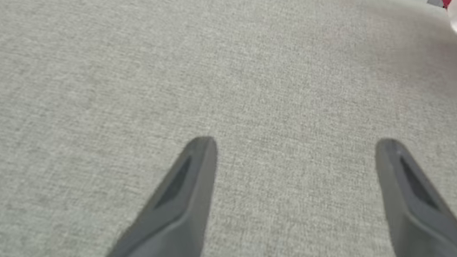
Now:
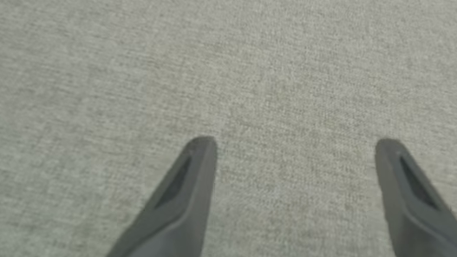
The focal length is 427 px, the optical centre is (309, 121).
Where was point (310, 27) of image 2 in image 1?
[345, 117]
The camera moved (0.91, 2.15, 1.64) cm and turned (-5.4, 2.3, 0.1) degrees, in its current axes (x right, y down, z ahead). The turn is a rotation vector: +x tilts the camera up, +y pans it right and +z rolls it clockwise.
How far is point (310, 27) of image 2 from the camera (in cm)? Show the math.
In image 1: (345, 117)
Lens distortion: small
Without the rotation = (345, 117) rotated by (5.4, -2.3, -0.1) degrees = (328, 77)
Shift in y = 77 - 27 = 50 px
Pixels from centre = 77 - 121 = -44 px
Depth = (focal length × move down - pixels from centre × move ahead) / shift = (427 × 2.15 - (-44) × 1.64) / 50 = (918.05 - (-72.16)) / 50 = 990.21 / 50 = 19.8 cm
